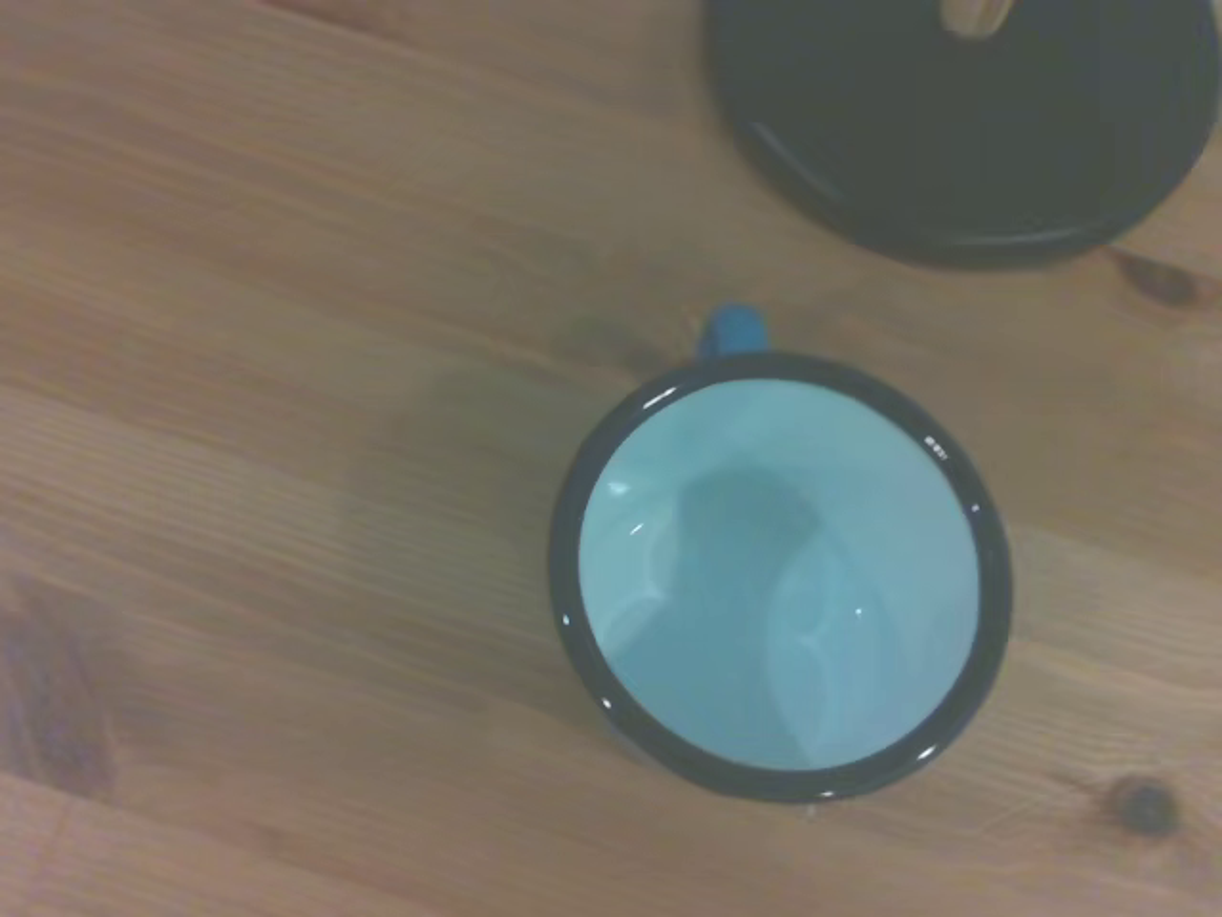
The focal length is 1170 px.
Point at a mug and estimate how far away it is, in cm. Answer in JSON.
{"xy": [778, 554], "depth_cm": 30.6}
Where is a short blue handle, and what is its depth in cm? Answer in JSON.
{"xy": [736, 329], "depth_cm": 26.8}
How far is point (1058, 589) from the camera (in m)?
0.31
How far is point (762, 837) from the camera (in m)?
0.29
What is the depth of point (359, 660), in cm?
29.8
